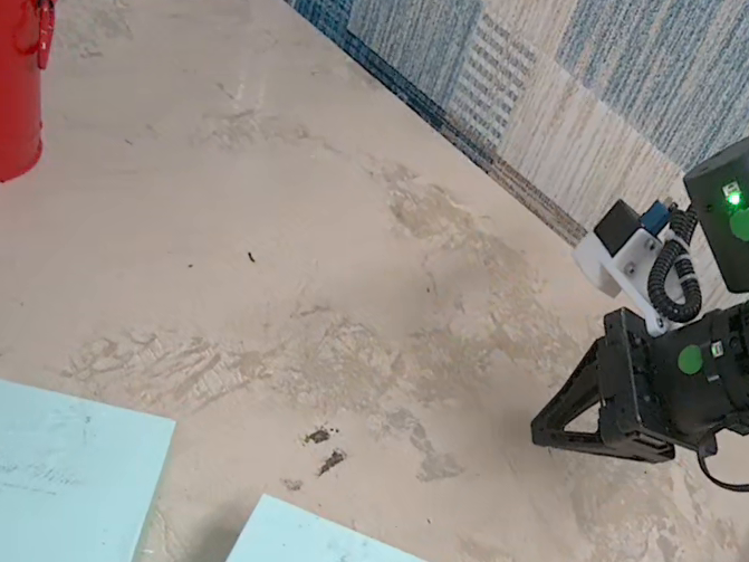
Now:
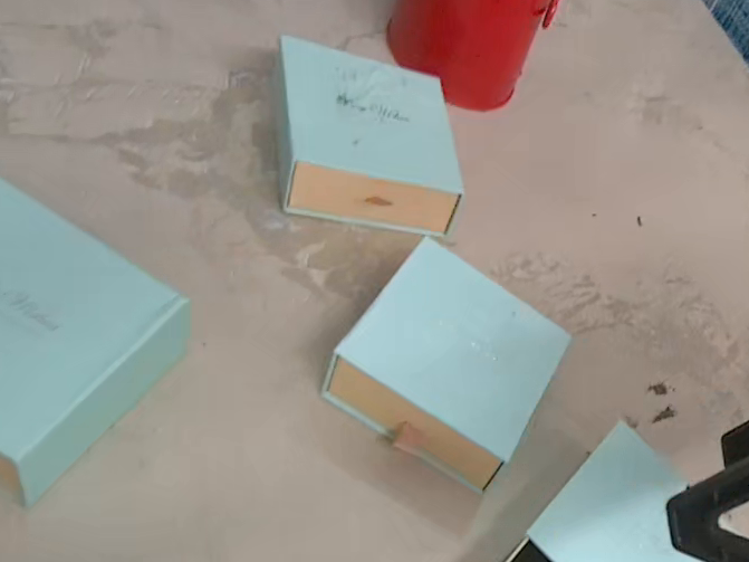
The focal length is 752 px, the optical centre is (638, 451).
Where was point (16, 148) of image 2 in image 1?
out of view
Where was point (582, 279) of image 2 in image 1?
[188, 345]
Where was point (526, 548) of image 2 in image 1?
out of view
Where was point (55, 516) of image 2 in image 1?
out of view
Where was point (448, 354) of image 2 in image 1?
out of view
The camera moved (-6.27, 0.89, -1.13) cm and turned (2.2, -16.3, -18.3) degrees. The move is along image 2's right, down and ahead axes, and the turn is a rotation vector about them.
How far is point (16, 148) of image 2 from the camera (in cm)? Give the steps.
Match in image 1: out of view, so can't triangulate
Depth by eye ≈ 34.6 cm
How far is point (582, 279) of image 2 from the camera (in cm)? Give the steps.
Match in image 1: (188, 345)
Lens distortion: small, but non-square pixels can throw off triangulation
Depth by eye ≈ 49.1 cm
